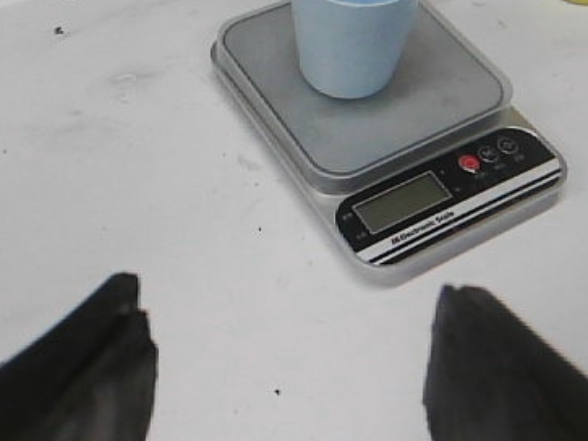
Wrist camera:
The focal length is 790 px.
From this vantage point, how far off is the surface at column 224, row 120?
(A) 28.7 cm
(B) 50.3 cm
(B)
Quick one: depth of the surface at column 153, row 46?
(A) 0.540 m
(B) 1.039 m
(A)
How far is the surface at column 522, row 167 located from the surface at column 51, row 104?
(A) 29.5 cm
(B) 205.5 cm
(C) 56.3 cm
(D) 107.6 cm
(A)
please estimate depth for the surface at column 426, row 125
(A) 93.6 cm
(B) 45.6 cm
(B)
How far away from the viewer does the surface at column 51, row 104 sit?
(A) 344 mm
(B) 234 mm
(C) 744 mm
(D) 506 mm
(D)
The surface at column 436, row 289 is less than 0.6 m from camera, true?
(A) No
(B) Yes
(B)
